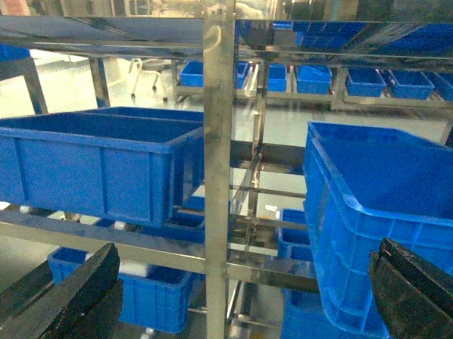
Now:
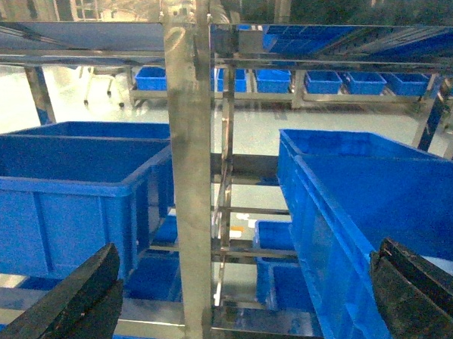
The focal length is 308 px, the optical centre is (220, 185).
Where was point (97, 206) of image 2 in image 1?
[145, 159]
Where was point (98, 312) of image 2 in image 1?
on the gripper
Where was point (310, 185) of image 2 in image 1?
[320, 158]
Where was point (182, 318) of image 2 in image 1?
[203, 254]
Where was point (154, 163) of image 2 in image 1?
[191, 135]
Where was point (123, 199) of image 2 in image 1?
[165, 156]
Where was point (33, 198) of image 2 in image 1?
[98, 151]
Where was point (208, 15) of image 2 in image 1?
[234, 13]
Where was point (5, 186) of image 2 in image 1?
[79, 141]
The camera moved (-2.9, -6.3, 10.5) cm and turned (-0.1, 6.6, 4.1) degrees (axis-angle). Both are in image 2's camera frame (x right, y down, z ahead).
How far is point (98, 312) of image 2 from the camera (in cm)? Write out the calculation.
Same point in image 1: it moves with the camera, so can't triangulate
Depth ≈ 8.4 cm
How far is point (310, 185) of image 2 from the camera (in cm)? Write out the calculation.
Same point in image 1: (320, 158)
Lens distortion: small
With the camera's turn undone = (320, 158) rotated by (0.1, -6.6, -4.1) degrees = (280, 153)
Disparity in y = 153 - 185 = -32 px
Pixels from centre = 153 - 185 = -32 px
Depth = (focal length * move down - pixels from centre * move ahead) / disparity = (308 * (-6.3) - (-32) * 10.5) / (-32) = (-1940.4 - (-336)) / (-32) = -1604.4 / (-32) = 50.1 cm
